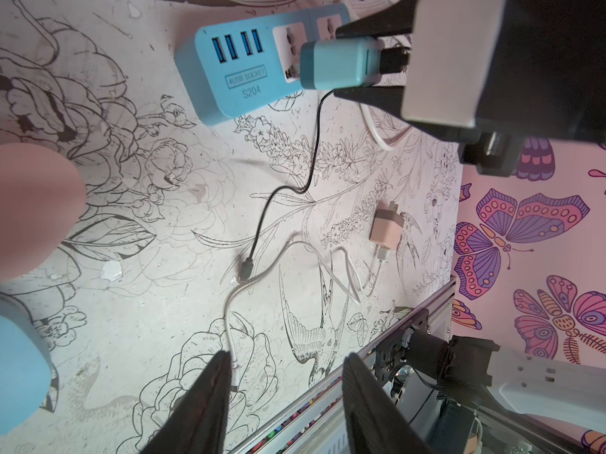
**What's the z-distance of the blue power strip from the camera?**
It's 6.4 inches away.

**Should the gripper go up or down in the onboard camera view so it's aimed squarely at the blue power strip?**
Up, in the image.

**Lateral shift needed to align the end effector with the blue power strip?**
For the blue power strip: 1.3 inches to the left.

